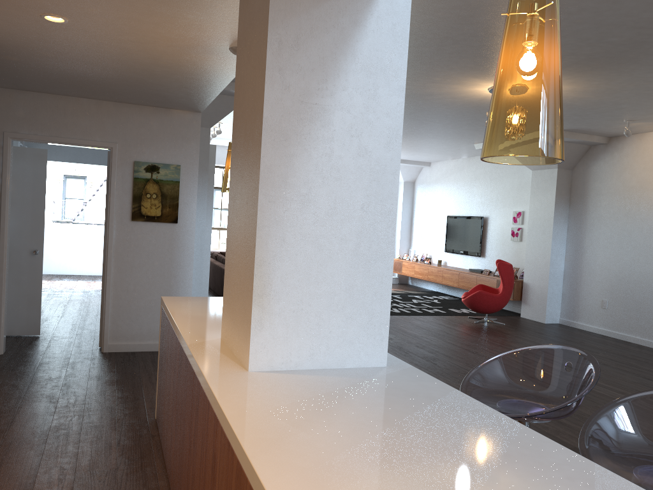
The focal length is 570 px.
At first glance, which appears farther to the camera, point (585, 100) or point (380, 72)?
point (585, 100)

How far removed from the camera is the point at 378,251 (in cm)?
236

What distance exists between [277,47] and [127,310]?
4284 mm

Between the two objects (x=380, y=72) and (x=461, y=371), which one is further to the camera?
(x=461, y=371)

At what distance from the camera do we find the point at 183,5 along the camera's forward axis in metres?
2.85

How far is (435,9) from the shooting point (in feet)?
13.0

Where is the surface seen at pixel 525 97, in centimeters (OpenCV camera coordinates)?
(35, -26, 99)

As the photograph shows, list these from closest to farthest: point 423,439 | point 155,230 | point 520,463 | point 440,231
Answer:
point 520,463 < point 423,439 < point 155,230 < point 440,231

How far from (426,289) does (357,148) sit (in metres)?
11.3

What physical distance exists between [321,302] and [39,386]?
3.29 meters

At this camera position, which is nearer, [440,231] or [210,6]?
[210,6]

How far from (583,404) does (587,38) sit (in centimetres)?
305

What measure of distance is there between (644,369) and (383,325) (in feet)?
17.6

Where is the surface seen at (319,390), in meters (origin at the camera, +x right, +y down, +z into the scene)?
(-0.03, 0.52, 2.02)

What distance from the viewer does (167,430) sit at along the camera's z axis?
323 centimetres

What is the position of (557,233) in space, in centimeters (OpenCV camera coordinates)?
(378, -18, 927)

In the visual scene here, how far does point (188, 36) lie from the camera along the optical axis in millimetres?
3343

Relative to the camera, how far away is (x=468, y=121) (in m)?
8.03

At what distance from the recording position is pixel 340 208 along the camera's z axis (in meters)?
2.29

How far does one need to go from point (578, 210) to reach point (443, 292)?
13.7 ft

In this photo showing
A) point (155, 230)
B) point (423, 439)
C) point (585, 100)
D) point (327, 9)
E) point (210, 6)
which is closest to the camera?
point (423, 439)

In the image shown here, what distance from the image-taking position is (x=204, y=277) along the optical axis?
26.0 feet

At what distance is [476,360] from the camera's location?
6346 mm
